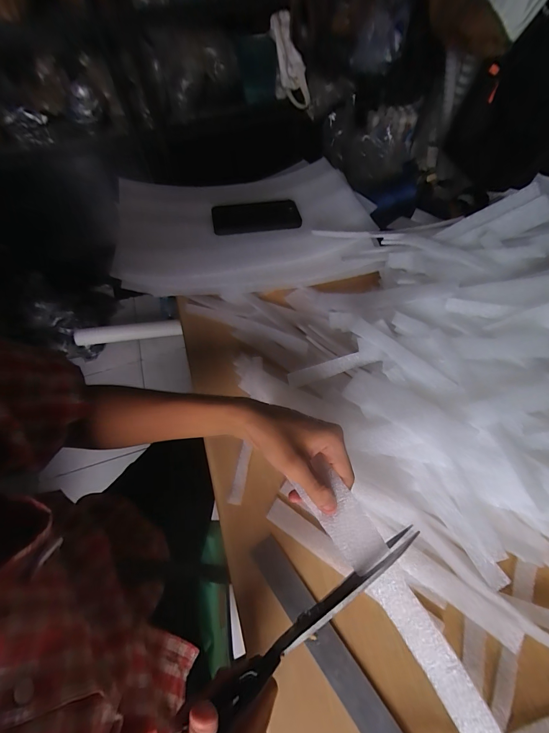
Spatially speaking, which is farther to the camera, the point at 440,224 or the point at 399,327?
the point at 440,224

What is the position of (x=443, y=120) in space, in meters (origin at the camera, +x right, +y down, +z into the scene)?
(0.554, -0.805, 1.070)

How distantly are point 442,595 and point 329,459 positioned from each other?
7.05 inches

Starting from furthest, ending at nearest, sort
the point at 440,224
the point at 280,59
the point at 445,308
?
the point at 280,59
the point at 440,224
the point at 445,308

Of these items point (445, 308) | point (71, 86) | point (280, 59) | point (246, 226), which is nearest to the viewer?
point (445, 308)

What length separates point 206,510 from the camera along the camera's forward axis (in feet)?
1.856

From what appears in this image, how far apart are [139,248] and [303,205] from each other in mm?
309

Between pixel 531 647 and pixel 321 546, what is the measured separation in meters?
0.205

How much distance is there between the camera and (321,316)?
1.610ft

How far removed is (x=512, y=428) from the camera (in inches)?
12.79

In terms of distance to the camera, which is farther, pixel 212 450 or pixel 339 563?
pixel 212 450

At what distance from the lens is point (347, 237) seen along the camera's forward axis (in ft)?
1.736

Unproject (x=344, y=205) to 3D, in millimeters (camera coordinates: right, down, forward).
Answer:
(120, -277, 565)

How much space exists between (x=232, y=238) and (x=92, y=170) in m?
0.907

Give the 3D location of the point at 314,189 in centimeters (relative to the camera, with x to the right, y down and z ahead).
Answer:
(7.7, -34.0, 62.9)

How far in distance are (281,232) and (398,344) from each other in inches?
12.16

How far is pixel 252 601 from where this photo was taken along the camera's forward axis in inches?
12.86

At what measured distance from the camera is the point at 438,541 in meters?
0.321

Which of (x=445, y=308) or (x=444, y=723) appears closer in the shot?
(x=444, y=723)

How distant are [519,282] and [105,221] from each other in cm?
143.8

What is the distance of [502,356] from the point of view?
357 millimetres

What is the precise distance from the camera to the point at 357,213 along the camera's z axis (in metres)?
0.543

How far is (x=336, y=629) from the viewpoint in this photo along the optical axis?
309 mm
